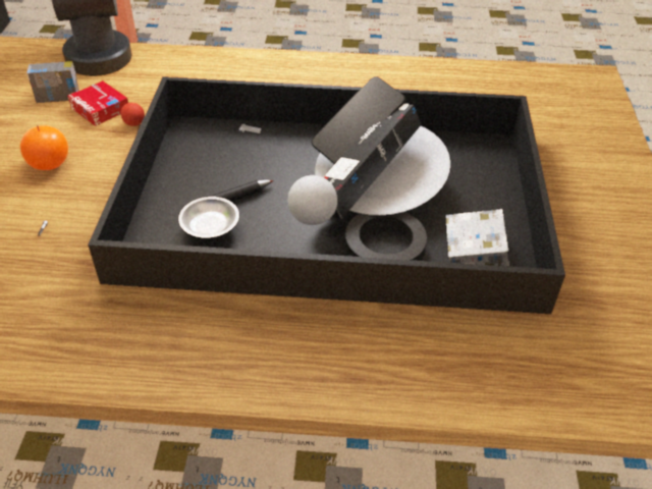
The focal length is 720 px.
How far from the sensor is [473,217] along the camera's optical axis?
1.01 m

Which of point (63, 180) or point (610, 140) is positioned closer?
point (63, 180)

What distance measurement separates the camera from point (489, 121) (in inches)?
47.30

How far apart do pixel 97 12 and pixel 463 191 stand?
0.71 metres

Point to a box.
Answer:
[371, 157]

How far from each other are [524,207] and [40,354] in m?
0.71

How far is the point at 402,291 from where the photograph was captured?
932 mm

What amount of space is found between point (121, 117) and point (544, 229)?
2.315 feet

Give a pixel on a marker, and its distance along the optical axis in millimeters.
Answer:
(242,191), 1080 millimeters

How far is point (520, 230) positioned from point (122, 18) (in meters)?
2.18

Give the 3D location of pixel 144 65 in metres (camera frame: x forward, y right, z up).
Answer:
(1.363, -0.344, 0.338)

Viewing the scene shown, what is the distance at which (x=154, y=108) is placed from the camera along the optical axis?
1.13 m

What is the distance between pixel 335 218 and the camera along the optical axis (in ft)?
3.48

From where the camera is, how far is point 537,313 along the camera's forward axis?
37.05 inches

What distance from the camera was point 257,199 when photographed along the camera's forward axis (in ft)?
3.58

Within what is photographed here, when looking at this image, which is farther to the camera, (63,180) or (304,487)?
(304,487)

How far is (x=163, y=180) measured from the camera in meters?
1.12

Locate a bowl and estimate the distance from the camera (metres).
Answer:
[209,217], 1.048 metres

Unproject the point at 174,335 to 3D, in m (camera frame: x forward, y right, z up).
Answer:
(0.908, -0.191, -0.115)
